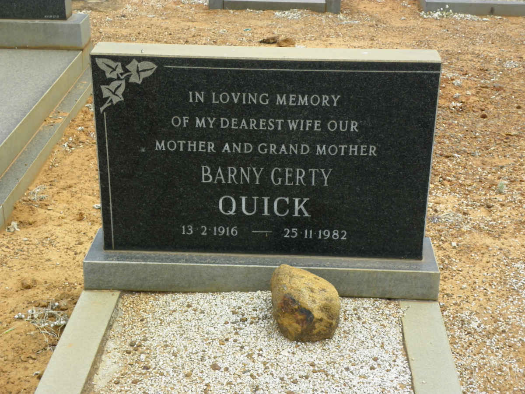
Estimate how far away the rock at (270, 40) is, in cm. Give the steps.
Endpoints: (259, 41), (279, 39)
Real size: about 11.5 cm
Size in pixels = sqrt((279 - 259)^2 + (41 - 39)^2) = 20 px
Focal length: about 910 px
Depth = focal length * real size / size in pixels = 910 * 11.5 / 20 = 523.2 cm
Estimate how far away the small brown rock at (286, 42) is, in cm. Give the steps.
Endpoints: (276, 42), (295, 42)
Real size: about 10.6 cm
Size in pixels = 295 - 276 = 19 px
Depth = focal length * real size / size in pixels = 910 * 10.6 / 19 = 507.7 cm
